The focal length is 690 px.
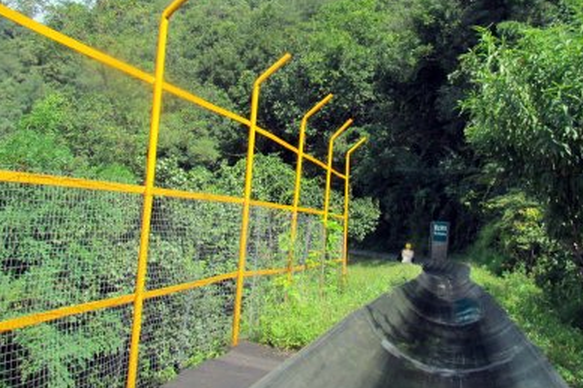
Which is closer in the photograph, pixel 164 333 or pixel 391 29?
pixel 164 333

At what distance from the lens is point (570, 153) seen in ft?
21.4

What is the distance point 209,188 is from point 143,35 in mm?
20090

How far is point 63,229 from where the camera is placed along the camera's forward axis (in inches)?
117

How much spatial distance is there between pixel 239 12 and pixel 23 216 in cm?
4650

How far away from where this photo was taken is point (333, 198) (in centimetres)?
1809

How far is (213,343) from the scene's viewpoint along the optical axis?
521 centimetres

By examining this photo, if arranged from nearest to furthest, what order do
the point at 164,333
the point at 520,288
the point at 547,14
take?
the point at 164,333
the point at 520,288
the point at 547,14

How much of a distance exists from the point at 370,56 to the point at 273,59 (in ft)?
21.1

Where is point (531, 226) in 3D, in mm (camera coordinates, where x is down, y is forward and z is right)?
(657, 14081, 4844)

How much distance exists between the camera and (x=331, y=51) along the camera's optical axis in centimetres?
2988

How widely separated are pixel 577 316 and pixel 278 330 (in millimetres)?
4453

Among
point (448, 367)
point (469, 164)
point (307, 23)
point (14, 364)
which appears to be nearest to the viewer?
point (14, 364)

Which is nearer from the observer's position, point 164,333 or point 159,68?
point 159,68

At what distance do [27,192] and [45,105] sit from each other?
37.4 inches

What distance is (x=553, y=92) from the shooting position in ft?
21.3

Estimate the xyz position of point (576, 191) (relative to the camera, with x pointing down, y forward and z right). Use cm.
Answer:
(-3, 703, 288)

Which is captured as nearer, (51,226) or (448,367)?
(51,226)

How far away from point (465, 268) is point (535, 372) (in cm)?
1341

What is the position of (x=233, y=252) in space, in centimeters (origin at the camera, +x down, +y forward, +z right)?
(47, 559, -47)

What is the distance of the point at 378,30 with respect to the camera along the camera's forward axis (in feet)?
107

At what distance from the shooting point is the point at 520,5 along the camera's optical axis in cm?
1822

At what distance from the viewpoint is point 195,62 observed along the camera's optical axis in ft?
112
